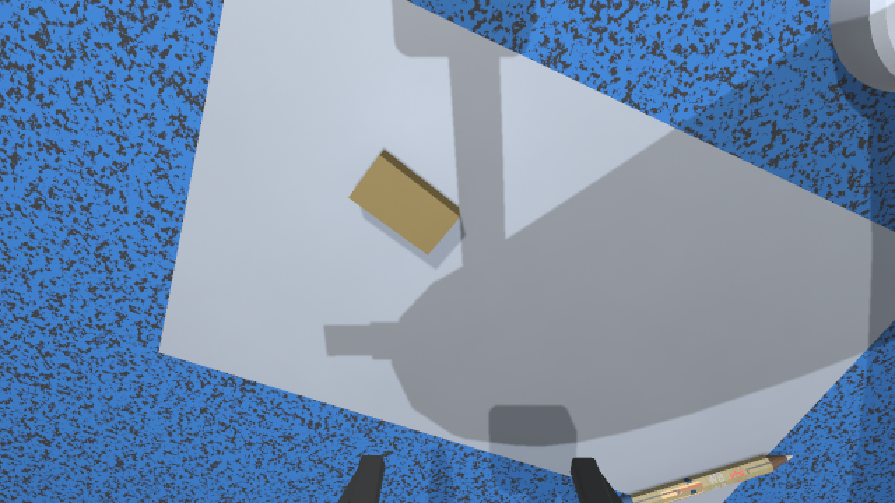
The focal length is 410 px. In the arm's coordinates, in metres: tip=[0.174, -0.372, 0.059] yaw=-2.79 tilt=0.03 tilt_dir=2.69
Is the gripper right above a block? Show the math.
Block: at (406, 203)
Going straight down, the gripper lands at: (463, 316)
Gap right in the picture ≈ -0.027 m
Gap up in the picture ≈ 0.068 m
Picture right, in the arm's axes = (cos(yaw), sin(yaw)) = (cos(-2.79), sin(-2.79)) = (-0.939, -0.344)
Picture up, in the arm's axes = (-sin(yaw), cos(yaw)) = (0.344, -0.939)
Move = gap right * picture right + gap up * picture up = -0.027 * (-0.939, -0.344) + 0.068 * (0.344, -0.939) = (0.049, -0.055) m
Target = tip + move = (0.174, -0.372) + (0.049, -0.055) = (0.223, -0.427) m
Distance to move = sqrt(0.049^2 + (-0.055)^2) = 0.074 m
Lined up (within 0.02 m)? 0.074 >= 0.02, so no
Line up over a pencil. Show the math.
Pencil: at (709, 479)
Going straight down, the gripper lands at: (463, 316)
Gap right in the picture ≈ 0.159 m
Gap up in the picture ≈ -0.117 m
Picture right, in the arm's axes = (cos(yaw), sin(yaw)) = (cos(-2.79), sin(-2.79)) = (-0.939, -0.344)
Picture up, in the arm's axes = (-sin(yaw), cos(yaw)) = (0.344, -0.939)
Move = gap right * picture right + gap up * picture up = 0.159 * (-0.939, -0.344) + (-0.117) * (0.344, -0.939) = (-0.190, 0.055) m
Target = tip + move = (0.174, -0.372) + (-0.190, 0.055) = (-0.016, -0.317) m
Distance to move = sqrt((-0.190)^2 + 0.055^2) = 0.198 m
Lined up already (within 0.02 m)? 0.198 >= 0.02, so no
